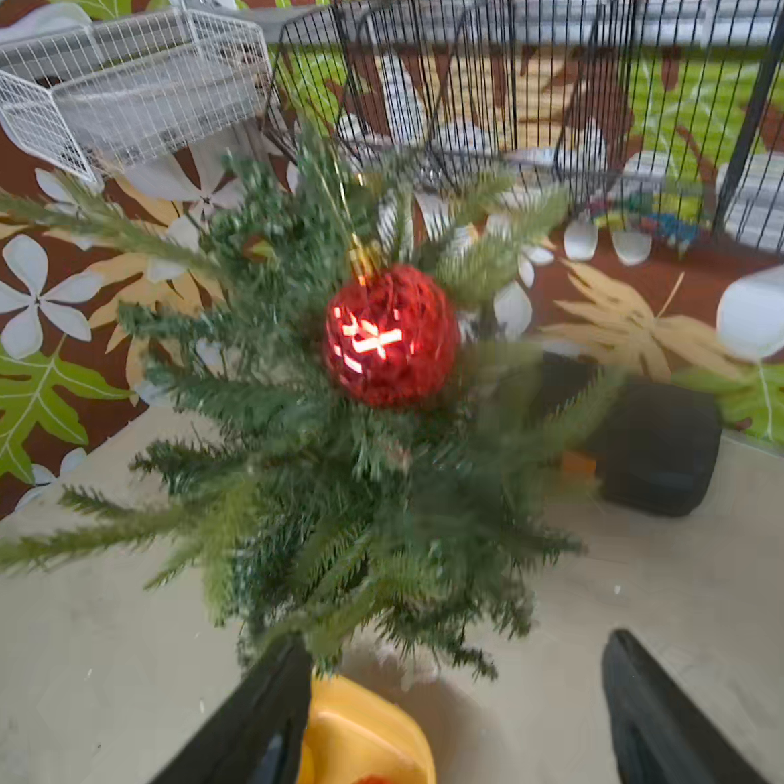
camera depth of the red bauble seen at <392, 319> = 167 millimetres
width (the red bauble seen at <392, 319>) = 53 millimetres
